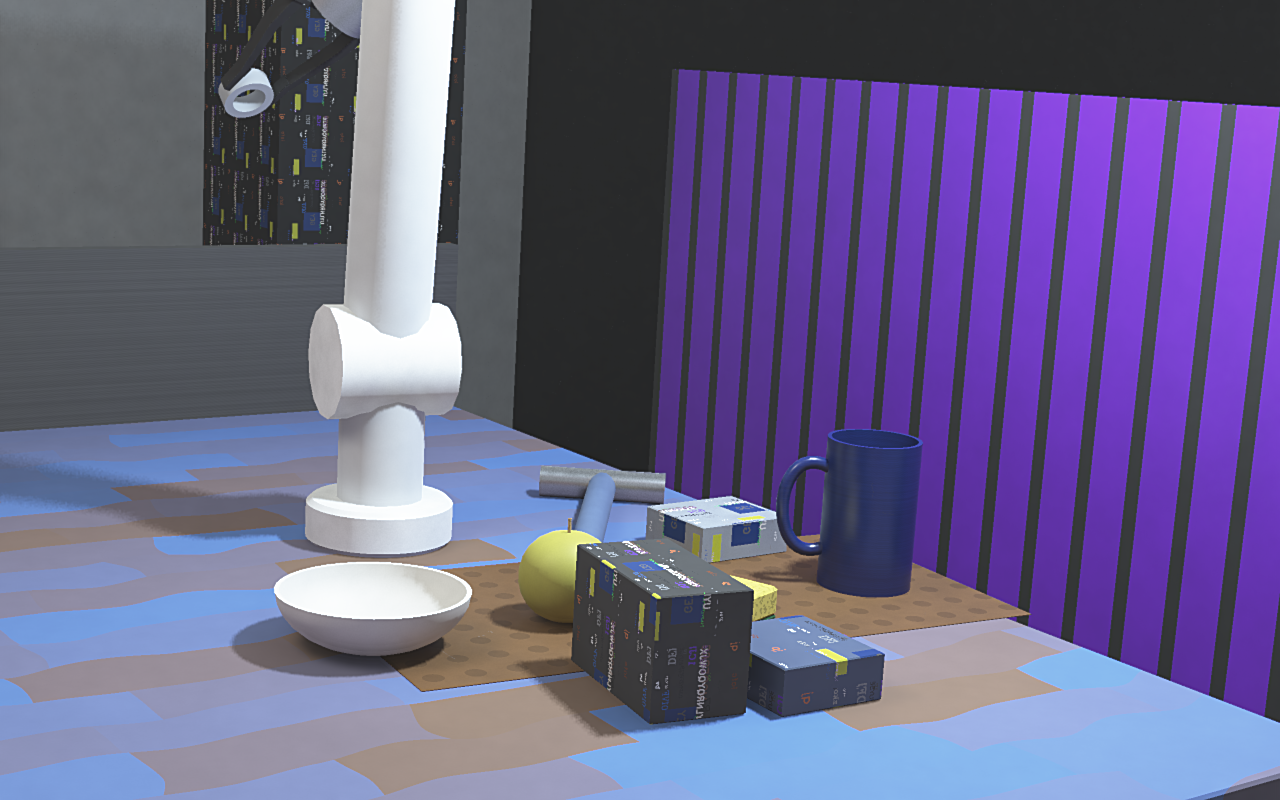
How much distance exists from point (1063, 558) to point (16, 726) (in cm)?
99.0

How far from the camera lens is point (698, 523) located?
55.94 inches

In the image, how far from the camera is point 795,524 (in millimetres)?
1988

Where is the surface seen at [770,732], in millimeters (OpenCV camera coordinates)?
(77, 196, 1068)

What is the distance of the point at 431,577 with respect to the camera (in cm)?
123.1

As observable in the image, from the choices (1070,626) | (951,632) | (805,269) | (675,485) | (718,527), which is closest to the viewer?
(951,632)

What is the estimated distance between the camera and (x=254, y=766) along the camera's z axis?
0.97 metres

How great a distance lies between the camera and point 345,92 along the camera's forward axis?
2.49 m

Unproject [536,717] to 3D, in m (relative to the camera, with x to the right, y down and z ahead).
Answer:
(-0.061, 0.187, 1.071)

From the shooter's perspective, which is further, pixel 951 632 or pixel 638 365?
pixel 638 365

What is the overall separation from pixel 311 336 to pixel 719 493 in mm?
781

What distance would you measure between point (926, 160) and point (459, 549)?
0.66 m

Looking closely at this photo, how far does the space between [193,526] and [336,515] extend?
0.457ft

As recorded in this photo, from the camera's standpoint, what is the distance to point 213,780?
3.127ft

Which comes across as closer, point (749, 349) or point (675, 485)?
point (749, 349)

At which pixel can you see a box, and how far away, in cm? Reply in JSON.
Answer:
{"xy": [662, 629], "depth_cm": 105.8}

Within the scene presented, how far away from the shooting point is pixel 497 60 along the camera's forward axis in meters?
5.56

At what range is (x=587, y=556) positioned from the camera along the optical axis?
1.14 meters
